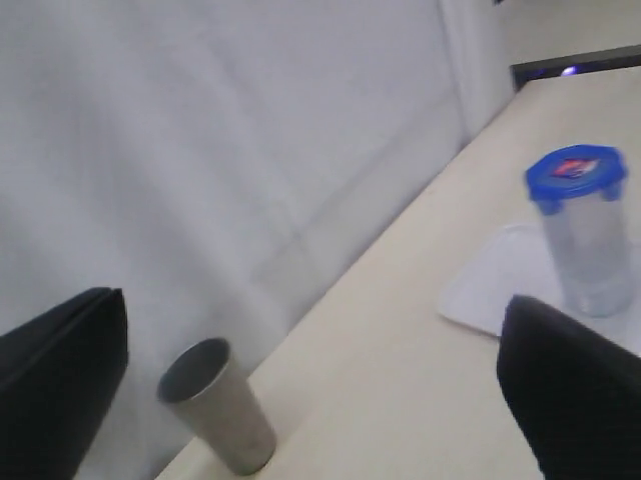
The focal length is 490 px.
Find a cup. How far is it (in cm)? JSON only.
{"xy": [214, 407], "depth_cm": 51.4}
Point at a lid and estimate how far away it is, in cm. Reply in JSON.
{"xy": [577, 170], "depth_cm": 47.9}
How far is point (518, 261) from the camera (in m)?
0.67
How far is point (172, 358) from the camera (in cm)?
64.0
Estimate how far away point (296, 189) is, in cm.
75.1
